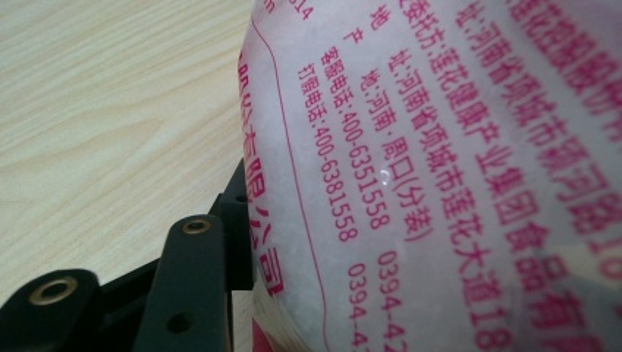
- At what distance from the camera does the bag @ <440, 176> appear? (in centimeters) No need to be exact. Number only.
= 5
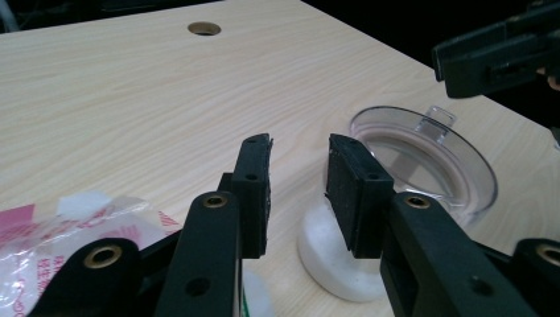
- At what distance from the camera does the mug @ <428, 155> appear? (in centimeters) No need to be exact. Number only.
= 17
